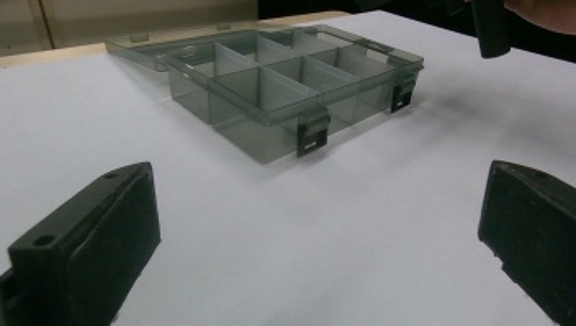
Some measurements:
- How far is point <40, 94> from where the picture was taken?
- 11.4 in.
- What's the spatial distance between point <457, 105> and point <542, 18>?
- 3.8 in.
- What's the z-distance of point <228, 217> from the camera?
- 7.8 in.
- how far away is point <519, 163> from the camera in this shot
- 10.8 in.
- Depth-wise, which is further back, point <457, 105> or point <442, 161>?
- Point <457, 105>.
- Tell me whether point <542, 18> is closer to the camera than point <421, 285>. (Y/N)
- N.
